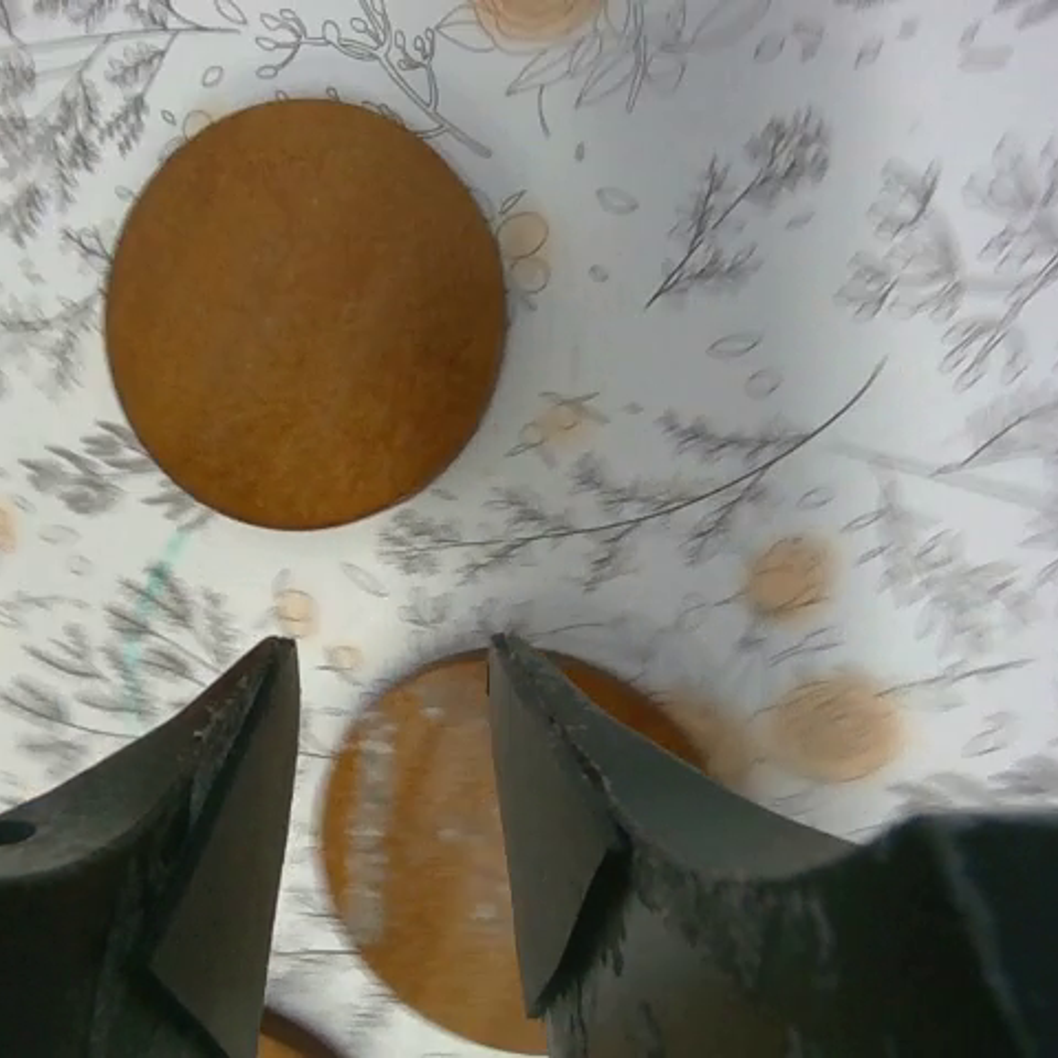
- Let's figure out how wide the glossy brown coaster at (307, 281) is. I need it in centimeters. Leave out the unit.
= 10.8
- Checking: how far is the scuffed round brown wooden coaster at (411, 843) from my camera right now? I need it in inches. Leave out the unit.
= 10.0
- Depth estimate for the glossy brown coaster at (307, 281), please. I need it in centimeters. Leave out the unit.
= 24.3
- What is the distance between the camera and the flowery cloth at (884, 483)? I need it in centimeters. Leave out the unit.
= 22.4
